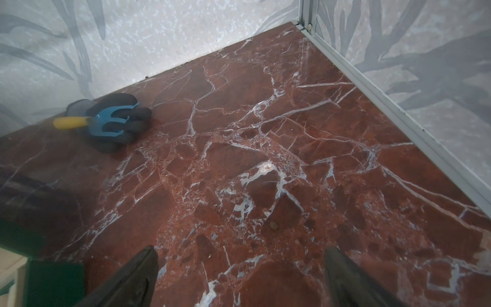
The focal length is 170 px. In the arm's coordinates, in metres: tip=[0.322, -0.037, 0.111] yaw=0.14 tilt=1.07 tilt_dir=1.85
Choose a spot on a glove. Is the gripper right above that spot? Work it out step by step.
Glove: pixel (126, 137)
Going straight down, the gripper lands at: (264, 266)
Error right in the image ≈ -0.226 m
Error up in the image ≈ 0.181 m
Image right, in the arm's axes = (cos(yaw), sin(yaw)) = (cos(0.14), sin(0.14)) = (0.990, 0.140)
Image up, in the arm's axes = (-sin(yaw), cos(yaw)) = (-0.140, 0.990)
Move = error right × image right + error up × image up = -0.226 × (0.990, 0.140) + 0.181 × (-0.140, 0.990) = (-0.249, 0.148) m
New position = tip + move = (0.322, -0.037) + (-0.249, 0.148) = (0.073, 0.111) m
Length of the move = √((-0.249)² + 0.148²) = 0.290 m
Lined up (within 0.02 m)? 0.290 ≥ 0.02, so no
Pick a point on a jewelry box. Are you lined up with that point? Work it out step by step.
Jewelry box: pixel (53, 284)
Going straight down, the gripper lands at: (264, 266)
Error right in the image ≈ -0.230 m
Error up in the image ≈ -0.017 m
Image right, in the arm's axes = (cos(yaw), sin(yaw)) = (cos(0.14), sin(0.14)) = (0.990, 0.140)
Image up, in the arm's axes = (-sin(yaw), cos(yaw)) = (-0.140, 0.990)
Move = error right × image right + error up × image up = -0.230 × (0.990, 0.140) + (-0.017) × (-0.140, 0.990) = (-0.225, -0.049) m
New position = tip + move = (0.322, -0.037) + (-0.225, -0.049) = (0.097, -0.086) m
Length of the move = √((-0.225)² + (-0.049)²) = 0.230 m
Lined up (within 0.02 m)? 0.230 ≥ 0.02, so no
